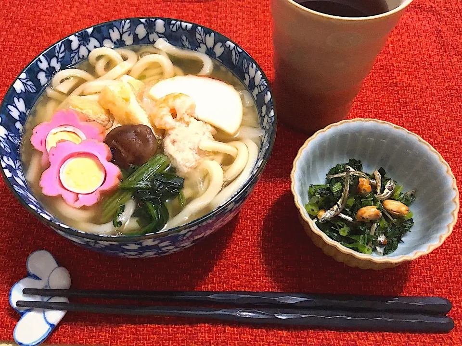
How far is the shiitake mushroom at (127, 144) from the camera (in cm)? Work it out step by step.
Opposite edges: (104, 142), (158, 142)
Physical span ≈ 2.8 cm
Span in the image = 158 - 104 = 54 px
Focal length ≈ 410 px
Distance from the camera = focal length × physical span / span in the image = 410 × 2.8 / 54 = 21.3 cm
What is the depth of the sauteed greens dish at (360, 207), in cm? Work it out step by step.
Opposite edges: (310, 185), (395, 249)
Physical span ≈ 6.2 cm
Span in the image = √((395 - 310)² + (249 - 185)²) = 106 px
Distance from the camera = focal length × physical span / span in the image = 410 × 6.2 / 106 = 24.0 cm
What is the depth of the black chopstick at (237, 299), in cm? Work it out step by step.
Opposite edges: (24, 291), (450, 305)
Physical span ≈ 22.5 cm
Span in the image = √((450 - 24)² + (305 - 291)²) = 426 px
Distance from the camera = focal length × physical span / span in the image = 410 × 22.5 / 426 = 21.7 cm
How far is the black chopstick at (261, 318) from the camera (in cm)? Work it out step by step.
Opposite edges: (16, 304), (454, 326)
Physical span ≈ 22.6 cm
Span in the image = √((454 - 16)² + (326 - 304)²) = 439 px
Distance from the camera = focal length × physical span / span in the image = 410 × 22.6 / 439 = 21.1 cm
